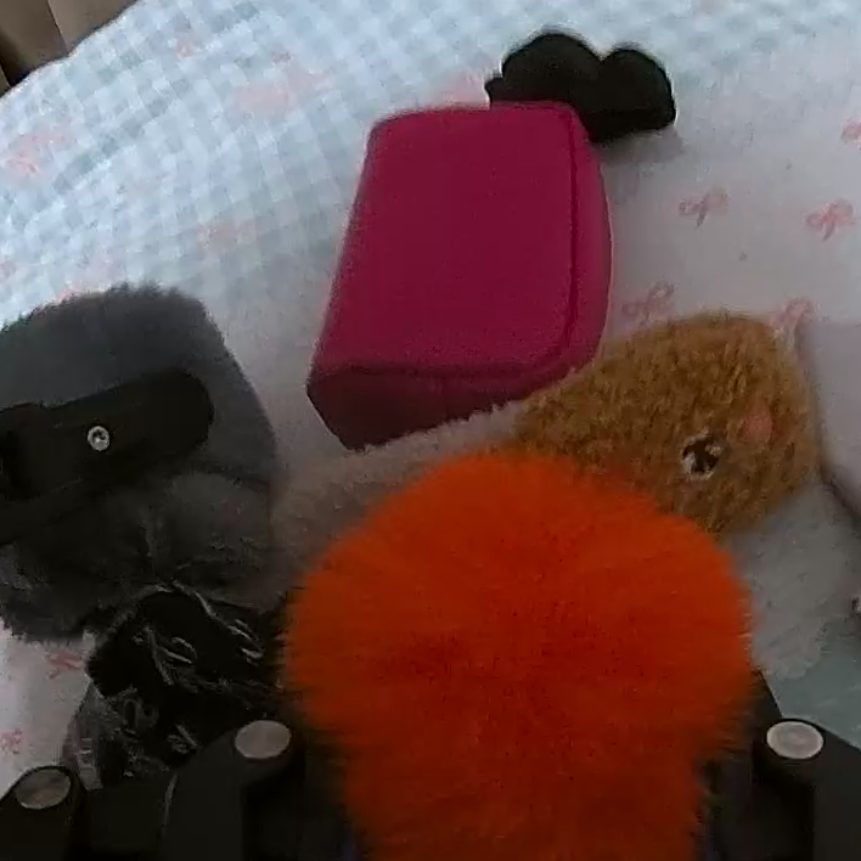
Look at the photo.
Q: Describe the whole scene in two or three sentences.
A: Several soft items lie on a pale fabric with blue checks and small pink bows. A fluffy orange ball is in front between the dark gripper parts, with a magenta pouch and a brown fuzzy plush behind it. A grey furry item with a black strap is on the left, and a small black object sits behind the pouch.
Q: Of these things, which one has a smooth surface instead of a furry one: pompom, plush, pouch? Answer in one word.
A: Pouch
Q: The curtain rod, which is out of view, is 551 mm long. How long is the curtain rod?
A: The curtain rod is 551 mm long.
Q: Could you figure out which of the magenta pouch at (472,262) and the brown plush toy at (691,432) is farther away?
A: The magenta pouch lies farther out.
